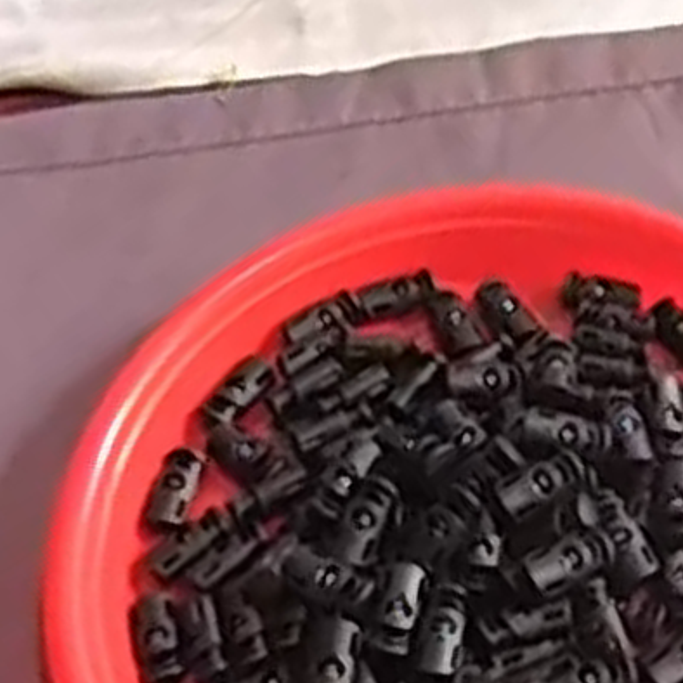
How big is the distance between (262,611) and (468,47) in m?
0.26

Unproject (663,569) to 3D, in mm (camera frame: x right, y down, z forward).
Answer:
(95, 68, 396)

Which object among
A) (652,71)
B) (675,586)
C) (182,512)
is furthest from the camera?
(652,71)

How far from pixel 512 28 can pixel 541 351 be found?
0.566 feet

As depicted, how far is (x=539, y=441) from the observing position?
0.41 meters

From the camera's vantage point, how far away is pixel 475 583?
0.40 metres

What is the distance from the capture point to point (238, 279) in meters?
0.47

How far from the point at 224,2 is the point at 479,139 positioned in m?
0.14

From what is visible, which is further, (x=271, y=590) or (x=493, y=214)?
(x=493, y=214)

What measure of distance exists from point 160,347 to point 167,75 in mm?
153

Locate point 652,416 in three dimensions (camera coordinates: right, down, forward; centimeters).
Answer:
(9.9, 2.4, 42.6)

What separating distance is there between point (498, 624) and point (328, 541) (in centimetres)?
5.8

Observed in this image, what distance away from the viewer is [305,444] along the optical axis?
17.29 inches

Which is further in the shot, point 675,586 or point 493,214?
point 493,214

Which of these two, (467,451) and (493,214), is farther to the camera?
(493,214)

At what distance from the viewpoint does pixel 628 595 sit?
396 millimetres

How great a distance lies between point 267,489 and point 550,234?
13.4cm

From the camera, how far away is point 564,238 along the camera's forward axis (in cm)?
47.2

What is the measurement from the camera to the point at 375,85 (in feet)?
1.78

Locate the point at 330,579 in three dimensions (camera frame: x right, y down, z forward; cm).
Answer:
(-0.3, 7.0, 39.9)

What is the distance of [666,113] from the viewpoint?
52.1cm

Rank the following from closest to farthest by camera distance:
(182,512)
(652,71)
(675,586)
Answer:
(675,586), (182,512), (652,71)

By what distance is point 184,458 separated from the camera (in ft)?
1.48
